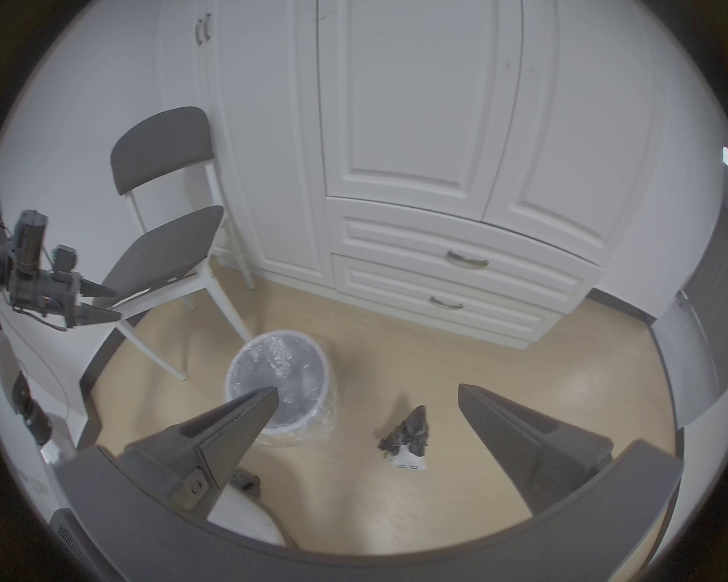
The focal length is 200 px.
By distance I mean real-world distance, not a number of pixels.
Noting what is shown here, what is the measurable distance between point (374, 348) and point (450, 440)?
1.269ft

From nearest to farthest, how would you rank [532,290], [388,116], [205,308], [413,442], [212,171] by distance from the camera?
[388,116] < [413,442] < [532,290] < [212,171] < [205,308]

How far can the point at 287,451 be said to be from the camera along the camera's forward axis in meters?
0.437

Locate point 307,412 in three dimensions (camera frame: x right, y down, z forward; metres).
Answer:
(-0.103, 0.225, 0.322)

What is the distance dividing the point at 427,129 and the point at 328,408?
59.1 centimetres

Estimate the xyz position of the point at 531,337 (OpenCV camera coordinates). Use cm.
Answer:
(61.1, 16.9, 57.4)

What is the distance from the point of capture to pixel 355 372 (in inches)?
24.43

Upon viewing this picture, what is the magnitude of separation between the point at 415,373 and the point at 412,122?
0.685m

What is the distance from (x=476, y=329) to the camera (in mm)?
658

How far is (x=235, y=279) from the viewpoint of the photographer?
92.3cm

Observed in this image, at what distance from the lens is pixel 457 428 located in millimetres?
482

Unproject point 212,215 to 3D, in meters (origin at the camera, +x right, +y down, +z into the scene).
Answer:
(-0.455, -0.230, 0.479)

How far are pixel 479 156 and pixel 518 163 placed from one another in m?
0.083

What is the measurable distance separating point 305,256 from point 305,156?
0.348 metres

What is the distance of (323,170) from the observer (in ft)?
1.474

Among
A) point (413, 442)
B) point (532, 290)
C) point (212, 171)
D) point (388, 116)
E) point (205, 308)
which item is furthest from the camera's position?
point (205, 308)

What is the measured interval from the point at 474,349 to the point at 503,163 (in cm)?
61.8

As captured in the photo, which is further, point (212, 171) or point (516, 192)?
point (212, 171)

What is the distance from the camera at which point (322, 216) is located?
550mm

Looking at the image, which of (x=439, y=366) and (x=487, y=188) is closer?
(x=487, y=188)

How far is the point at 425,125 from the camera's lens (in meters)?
0.311

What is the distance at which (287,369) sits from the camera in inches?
17.53

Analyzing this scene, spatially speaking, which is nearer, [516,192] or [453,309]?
[516,192]
